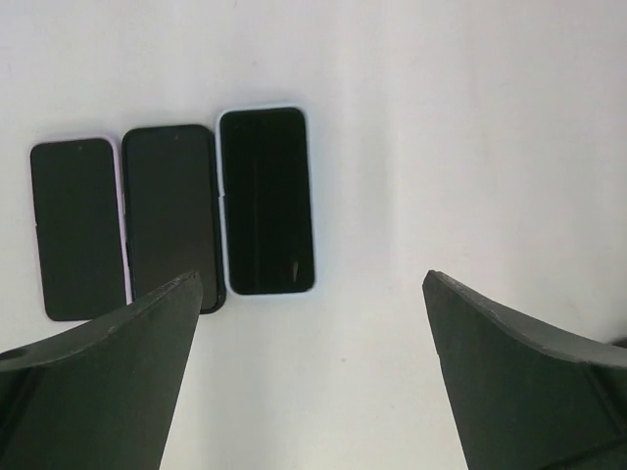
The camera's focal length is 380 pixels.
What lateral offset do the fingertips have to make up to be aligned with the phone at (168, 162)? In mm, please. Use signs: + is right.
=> -115
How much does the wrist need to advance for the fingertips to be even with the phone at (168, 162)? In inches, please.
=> 6.3
